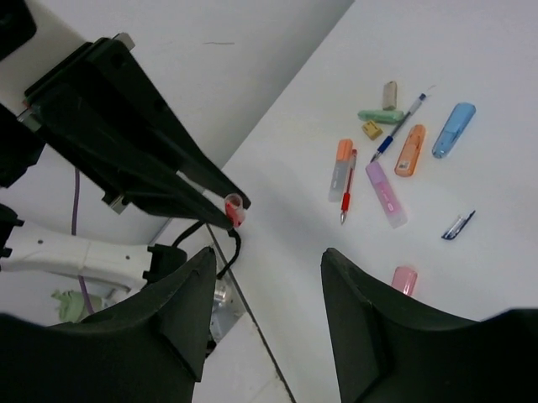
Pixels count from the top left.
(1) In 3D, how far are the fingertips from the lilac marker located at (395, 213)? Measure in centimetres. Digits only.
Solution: 36
